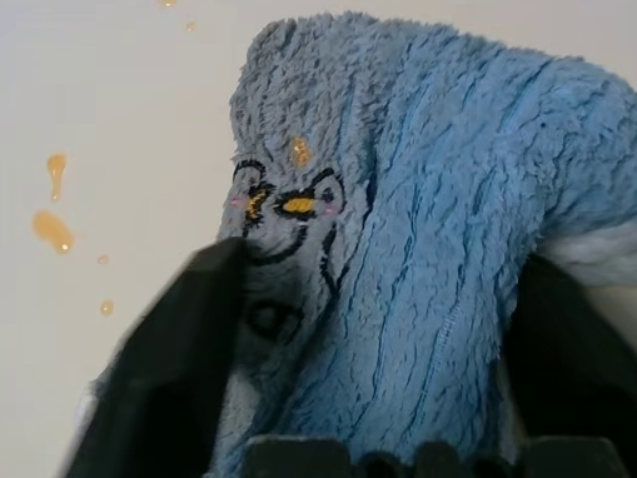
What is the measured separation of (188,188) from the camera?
161 mm

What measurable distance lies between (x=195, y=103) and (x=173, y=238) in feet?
0.15

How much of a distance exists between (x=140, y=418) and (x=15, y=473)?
12.6 cm

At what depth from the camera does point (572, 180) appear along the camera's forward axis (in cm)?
10.1

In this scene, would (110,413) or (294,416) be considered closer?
(110,413)

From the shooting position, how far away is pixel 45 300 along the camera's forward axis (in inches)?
6.78

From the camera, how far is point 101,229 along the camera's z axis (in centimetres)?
17.0

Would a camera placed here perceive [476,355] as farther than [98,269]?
No

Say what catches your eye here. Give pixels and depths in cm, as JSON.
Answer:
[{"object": "rag", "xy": [437, 149], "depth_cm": 10.7}]

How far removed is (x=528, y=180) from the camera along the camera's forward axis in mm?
100

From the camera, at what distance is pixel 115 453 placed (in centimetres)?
6.6

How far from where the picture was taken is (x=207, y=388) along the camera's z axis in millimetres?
86

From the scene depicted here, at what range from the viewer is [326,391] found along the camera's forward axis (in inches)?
4.14

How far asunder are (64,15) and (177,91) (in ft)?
0.25

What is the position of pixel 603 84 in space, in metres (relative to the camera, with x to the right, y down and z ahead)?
(0.059, -0.032, 0.099)

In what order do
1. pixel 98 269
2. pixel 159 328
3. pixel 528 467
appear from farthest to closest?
pixel 98 269 → pixel 159 328 → pixel 528 467

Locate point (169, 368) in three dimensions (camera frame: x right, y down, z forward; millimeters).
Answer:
(-23, 20, 77)

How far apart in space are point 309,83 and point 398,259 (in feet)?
0.17
